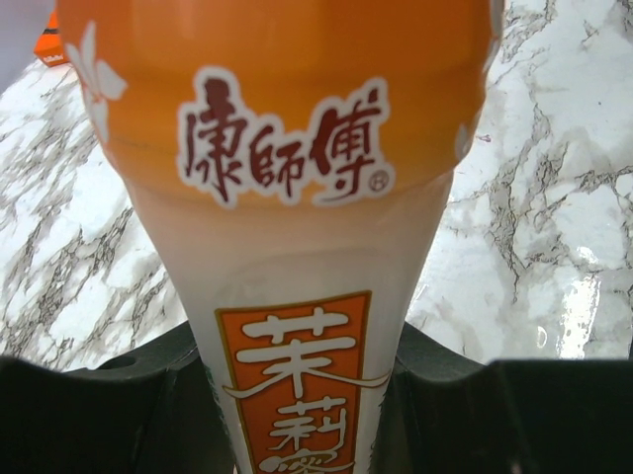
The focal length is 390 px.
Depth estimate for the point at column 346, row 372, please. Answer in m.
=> 0.073
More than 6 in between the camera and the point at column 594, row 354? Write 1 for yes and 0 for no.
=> 1
